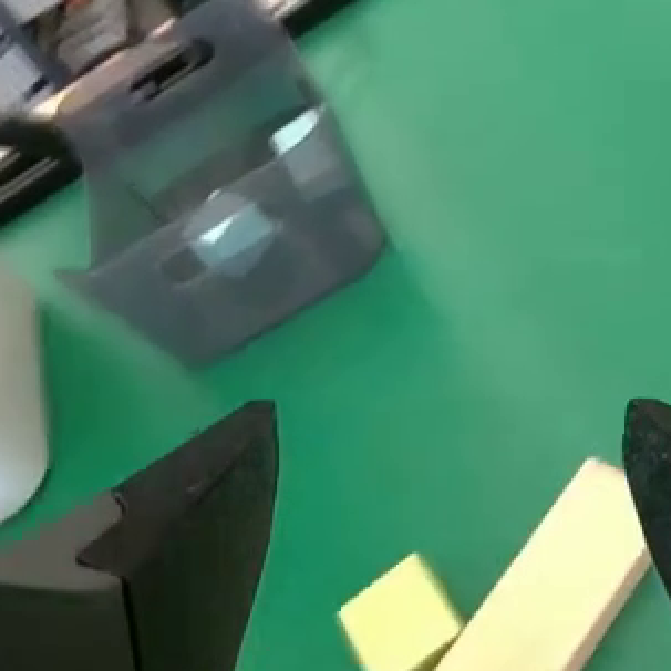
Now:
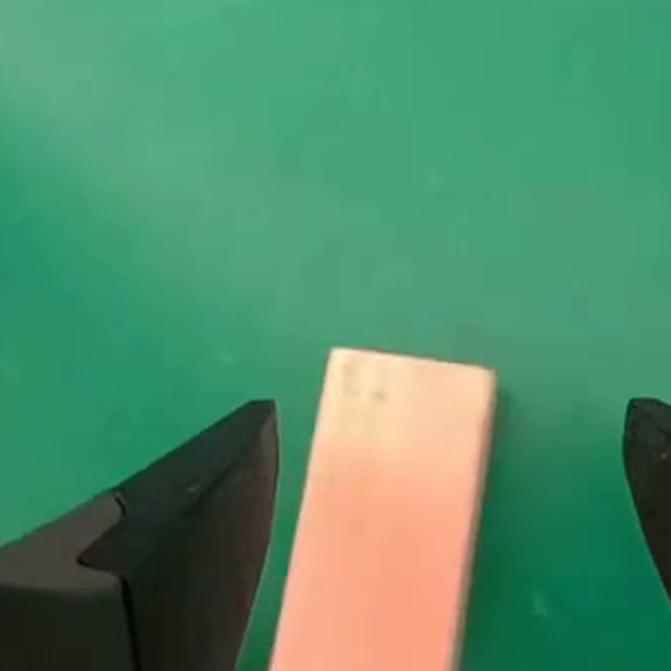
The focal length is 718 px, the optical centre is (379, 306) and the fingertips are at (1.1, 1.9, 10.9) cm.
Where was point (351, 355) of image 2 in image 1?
[591, 464]
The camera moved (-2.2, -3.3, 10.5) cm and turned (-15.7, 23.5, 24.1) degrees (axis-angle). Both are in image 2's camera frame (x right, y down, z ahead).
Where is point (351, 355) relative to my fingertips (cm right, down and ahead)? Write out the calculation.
Match in image 1: (591, 464)
Lens distortion: small
Without the rotation = (591, 464) rotated by (15.7, -23.5, -24.1) degrees = (299, 231)
Disparity in y = 231 - 355 = -124 px
Pixels from centre = 231 - 306 = -75 px
Depth = (focal length × move down - pixels from centre × move ahead) / disparity = (718 × (-3.3) - (-75) × 10.5) / (-124) = (-2369.4 - (-787.5)) / (-124) = -1581.9 / (-124) = 12.8 cm
Right of the camera = (x - centre x) × depth / focal length = (351 - 379) × 12.8 / 718 = -0.5 cm
Down from the camera = (y - centre y) × depth / focal length = (355 - 306) × 12.8 / 718 = 0.9 cm
Offset = (right, down, depth) - fingertips = (-0.5, 0.9, 12.8) - (1.1, 1.9, 10.9) = (-1.6, -1.0, 1.9) cm
If I closed now, would that point be between the fingertips? no
